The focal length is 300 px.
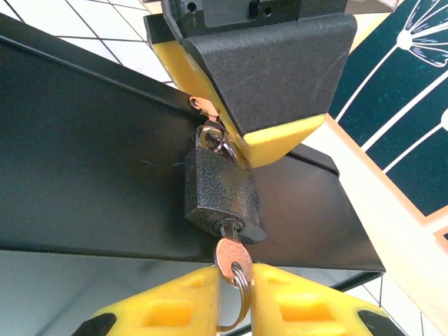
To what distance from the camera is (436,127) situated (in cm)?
49.7

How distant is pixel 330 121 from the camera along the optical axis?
0.57 meters

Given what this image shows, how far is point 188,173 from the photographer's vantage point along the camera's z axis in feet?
0.37

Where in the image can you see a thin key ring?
[243,307]

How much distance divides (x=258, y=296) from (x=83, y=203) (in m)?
0.06

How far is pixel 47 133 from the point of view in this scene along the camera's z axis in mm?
96

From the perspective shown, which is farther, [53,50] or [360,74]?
[360,74]

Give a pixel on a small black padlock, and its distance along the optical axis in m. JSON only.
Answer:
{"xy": [220, 192], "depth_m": 0.107}

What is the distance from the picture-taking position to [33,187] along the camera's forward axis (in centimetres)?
8.3

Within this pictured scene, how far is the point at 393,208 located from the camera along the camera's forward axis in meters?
0.56

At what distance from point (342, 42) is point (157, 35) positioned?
0.384 feet

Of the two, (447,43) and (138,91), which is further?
(447,43)

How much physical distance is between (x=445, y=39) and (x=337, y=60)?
493 mm

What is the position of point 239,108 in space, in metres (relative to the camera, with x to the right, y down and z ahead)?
(0.005, -0.020, 0.102)

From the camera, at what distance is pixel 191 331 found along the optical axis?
0.189 ft

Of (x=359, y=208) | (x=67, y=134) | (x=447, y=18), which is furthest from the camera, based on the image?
(x=359, y=208)

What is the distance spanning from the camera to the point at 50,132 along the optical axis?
0.319 feet

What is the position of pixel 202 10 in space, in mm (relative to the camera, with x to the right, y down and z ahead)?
(-6, -47, 90)

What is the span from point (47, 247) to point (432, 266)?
663mm
